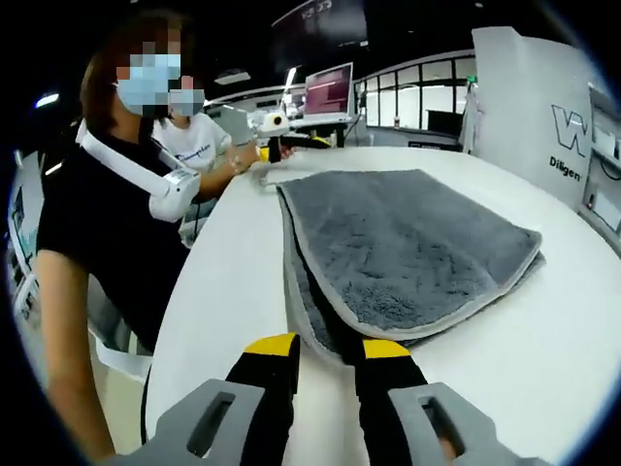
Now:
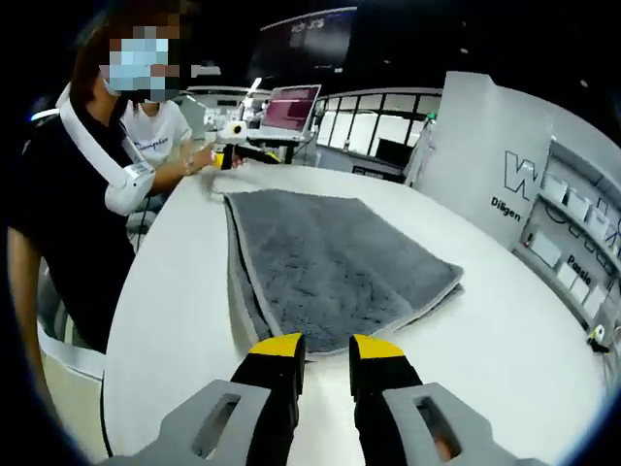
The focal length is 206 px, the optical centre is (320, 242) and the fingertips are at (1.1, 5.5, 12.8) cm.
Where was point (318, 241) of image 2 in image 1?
[382, 216]
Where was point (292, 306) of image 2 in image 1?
[358, 289]
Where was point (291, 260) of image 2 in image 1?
[353, 240]
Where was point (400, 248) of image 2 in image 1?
[472, 216]
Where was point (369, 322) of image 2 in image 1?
[455, 296]
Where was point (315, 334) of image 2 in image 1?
[390, 313]
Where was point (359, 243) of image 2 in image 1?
[428, 214]
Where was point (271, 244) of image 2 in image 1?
[328, 226]
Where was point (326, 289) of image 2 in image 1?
[397, 267]
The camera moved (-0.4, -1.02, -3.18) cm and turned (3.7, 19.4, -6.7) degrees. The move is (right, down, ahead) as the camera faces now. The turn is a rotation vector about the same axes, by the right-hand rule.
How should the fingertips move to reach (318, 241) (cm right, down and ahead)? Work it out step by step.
Same point in image 1: (382, 216)
Lens distortion: small
Without the rotation = (382, 216) rotated by (-3.7, -19.4, 6.7) degrees = (312, 233)
Disparity in y = 233 - 241 = -8 px, too small to triangulate
Depth by eye ≈ 30.3 cm
Right of the camera = (x - centre x) · depth / focal length = (318 - 320) · 30.3 / 206 = -0.3 cm
Down from the camera = (y - centre y) · depth / focal length = (241 - 242) · 30.3 / 206 = -0.1 cm
From the fingertips = (right, down, depth) - fingertips = (-0.3, -0.1, 30.3) - (1.1, 5.5, 12.8) = (-1.4, -5.6, 17.5) cm
Is that point where the fingertips would close? no
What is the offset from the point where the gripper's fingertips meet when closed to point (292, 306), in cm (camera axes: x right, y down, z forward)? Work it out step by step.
Same point in image 1: (358, 289)
Lens distortion: too large to triangulate
Depth by eye ≈ 18.4 cm
Right of the camera ≈ -2.6 cm
Down from the camera ≈ 5.9 cm
From the fingertips = (right, down, depth) - fingertips = (-2.6, 5.9, 18.4) - (1.1, 5.5, 12.8) = (-3.7, 0.4, 5.6) cm
Is that point where the fingertips would close? no
